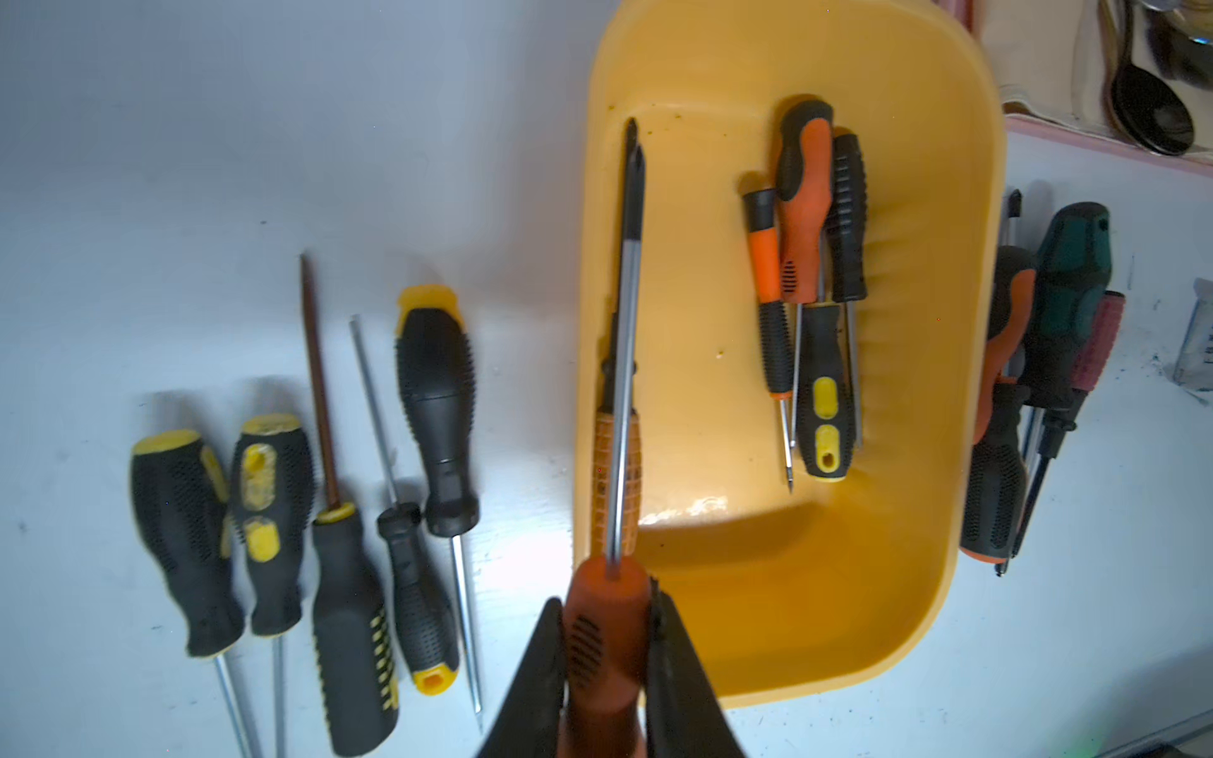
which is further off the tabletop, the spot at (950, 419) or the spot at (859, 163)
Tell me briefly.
The spot at (950, 419) is higher.
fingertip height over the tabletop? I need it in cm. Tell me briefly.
I'd estimate 11.0 centimetres.
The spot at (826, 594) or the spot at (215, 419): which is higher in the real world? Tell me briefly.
The spot at (826, 594) is higher.
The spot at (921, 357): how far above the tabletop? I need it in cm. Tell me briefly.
Its height is 4.9 centimetres.
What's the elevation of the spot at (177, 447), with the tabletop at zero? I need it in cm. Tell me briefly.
Its height is 2.0 centimetres.
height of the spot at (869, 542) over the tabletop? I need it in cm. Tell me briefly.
Its height is 3.9 centimetres.
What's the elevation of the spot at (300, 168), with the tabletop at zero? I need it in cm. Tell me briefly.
Its height is 0.0 centimetres.
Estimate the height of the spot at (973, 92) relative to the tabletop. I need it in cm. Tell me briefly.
It's 6.7 centimetres up.
